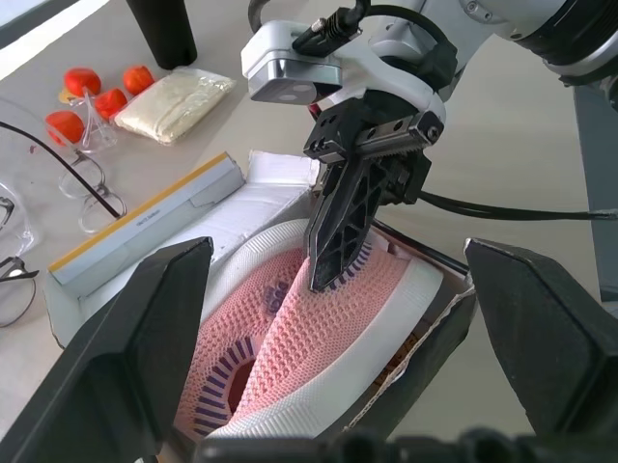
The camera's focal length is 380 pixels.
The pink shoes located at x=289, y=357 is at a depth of 20.1 cm.
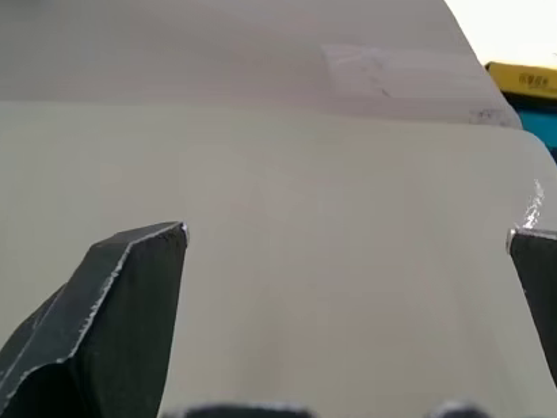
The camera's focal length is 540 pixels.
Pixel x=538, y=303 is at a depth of 8.8 cm.
